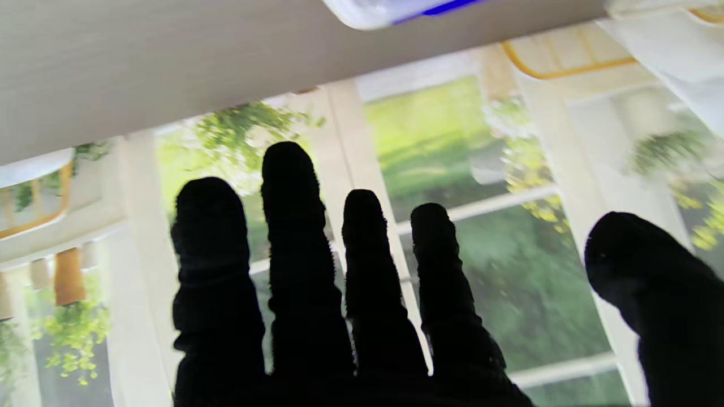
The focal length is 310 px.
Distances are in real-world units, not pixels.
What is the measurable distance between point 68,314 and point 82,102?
346 mm

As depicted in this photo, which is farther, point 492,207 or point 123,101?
point 492,207

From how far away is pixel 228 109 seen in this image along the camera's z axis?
419mm

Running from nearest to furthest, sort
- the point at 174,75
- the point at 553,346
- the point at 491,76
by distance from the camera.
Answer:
1. the point at 174,75
2. the point at 553,346
3. the point at 491,76

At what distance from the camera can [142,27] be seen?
0.749 feet

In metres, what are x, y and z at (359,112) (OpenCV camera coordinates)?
(-0.013, -0.122, 0.429)

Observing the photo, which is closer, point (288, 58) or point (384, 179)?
point (288, 58)

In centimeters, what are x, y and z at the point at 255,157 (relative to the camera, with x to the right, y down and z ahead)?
(-16.0, -6.1, 43.8)

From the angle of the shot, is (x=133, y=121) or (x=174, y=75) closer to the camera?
(x=174, y=75)

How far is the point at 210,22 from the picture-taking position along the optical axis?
243 millimetres

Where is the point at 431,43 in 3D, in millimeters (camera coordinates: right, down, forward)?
(78, -195, 384)

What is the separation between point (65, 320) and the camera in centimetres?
45.4

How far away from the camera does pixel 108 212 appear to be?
1.497ft

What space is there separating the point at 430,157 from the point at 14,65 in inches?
15.96

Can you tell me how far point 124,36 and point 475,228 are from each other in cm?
39.9

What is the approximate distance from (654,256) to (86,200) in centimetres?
63.0

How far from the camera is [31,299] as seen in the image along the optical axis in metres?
0.463

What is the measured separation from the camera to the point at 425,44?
379mm

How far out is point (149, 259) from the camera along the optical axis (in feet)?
1.465

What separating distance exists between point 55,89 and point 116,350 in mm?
364

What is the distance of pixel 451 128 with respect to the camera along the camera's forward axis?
0.424 metres

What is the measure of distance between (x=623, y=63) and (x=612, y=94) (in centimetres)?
5.1

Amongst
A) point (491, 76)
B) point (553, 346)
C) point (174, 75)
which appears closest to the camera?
point (174, 75)
